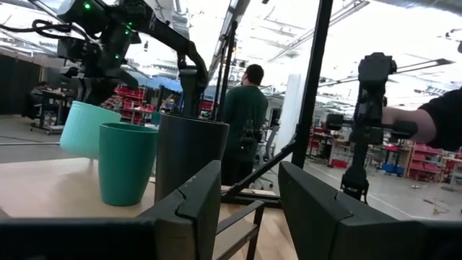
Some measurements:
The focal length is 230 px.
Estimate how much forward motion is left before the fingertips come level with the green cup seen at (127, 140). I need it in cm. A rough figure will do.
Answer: 17 cm.
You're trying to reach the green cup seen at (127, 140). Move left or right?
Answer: Left.
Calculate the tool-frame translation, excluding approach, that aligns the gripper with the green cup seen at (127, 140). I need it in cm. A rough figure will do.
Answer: Left 14 cm, then down 5 cm.
